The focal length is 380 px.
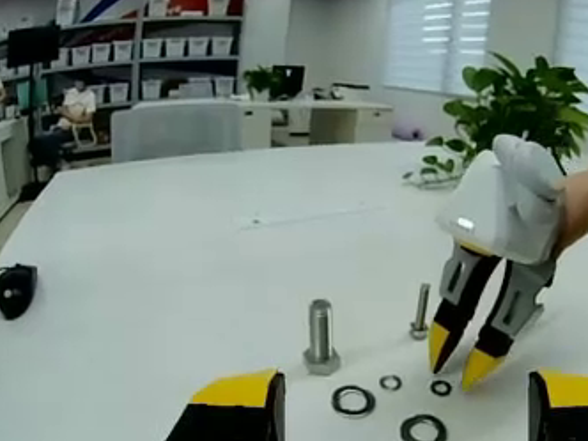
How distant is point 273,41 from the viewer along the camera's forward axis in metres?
4.369

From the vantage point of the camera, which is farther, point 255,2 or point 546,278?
point 255,2

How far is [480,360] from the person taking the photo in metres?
0.246

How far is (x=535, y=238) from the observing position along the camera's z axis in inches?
7.63

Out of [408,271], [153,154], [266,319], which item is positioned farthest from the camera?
[153,154]

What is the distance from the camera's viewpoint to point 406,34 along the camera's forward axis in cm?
346.5

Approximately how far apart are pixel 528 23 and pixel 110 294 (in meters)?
2.960

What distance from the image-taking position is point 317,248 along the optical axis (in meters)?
0.552

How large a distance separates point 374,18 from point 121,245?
4311 mm

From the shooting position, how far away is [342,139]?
10.282ft

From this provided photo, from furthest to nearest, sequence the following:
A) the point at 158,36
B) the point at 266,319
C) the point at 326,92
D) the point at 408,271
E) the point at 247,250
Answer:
the point at 158,36, the point at 326,92, the point at 247,250, the point at 408,271, the point at 266,319

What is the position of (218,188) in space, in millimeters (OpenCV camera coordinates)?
(-169, -68, 816)

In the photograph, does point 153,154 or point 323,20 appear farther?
point 323,20

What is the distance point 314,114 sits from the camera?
10.848 feet

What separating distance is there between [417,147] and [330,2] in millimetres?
4382

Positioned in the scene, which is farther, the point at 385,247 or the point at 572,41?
the point at 572,41

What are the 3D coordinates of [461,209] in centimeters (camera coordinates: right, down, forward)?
(10.2, -0.7, 21.3)

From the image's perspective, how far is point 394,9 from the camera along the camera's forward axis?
3.579 metres

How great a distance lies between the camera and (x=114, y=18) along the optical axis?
3371 millimetres

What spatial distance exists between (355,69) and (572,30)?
113.91 inches

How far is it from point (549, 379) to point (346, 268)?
0.419 m

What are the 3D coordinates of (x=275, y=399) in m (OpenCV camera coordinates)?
(-0.008, 0.049, 0.096)

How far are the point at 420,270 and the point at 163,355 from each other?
347mm
